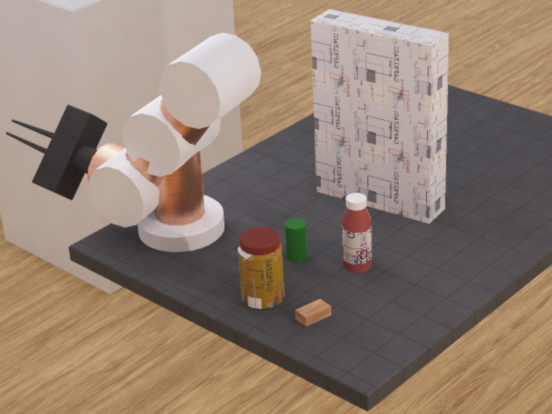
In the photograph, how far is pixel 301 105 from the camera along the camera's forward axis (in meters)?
4.241

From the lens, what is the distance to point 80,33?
9.740ft

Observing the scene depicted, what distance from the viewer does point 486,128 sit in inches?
94.23

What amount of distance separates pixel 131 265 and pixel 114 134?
1154mm

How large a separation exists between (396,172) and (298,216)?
18.1 cm

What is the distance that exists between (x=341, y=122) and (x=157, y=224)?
344 mm

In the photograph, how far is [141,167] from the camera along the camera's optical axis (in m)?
2.018

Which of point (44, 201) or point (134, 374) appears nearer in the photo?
point (134, 374)

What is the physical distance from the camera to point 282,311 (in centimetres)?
191.0

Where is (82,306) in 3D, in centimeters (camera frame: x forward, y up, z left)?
(328.1, -25.4, 49.3)

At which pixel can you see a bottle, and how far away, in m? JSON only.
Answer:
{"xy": [356, 235], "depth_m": 1.959}

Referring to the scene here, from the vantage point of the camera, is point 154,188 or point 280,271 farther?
point 154,188

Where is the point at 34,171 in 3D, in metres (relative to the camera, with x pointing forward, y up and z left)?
(3.324, 0.092, 0.622)

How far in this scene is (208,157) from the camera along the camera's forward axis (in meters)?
3.441

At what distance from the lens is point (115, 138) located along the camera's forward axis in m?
3.157

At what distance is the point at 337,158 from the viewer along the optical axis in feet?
7.075

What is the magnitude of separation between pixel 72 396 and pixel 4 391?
16.3 centimetres

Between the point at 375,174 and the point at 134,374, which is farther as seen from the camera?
the point at 134,374

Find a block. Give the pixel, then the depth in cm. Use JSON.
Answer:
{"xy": [313, 312], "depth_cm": 187.5}
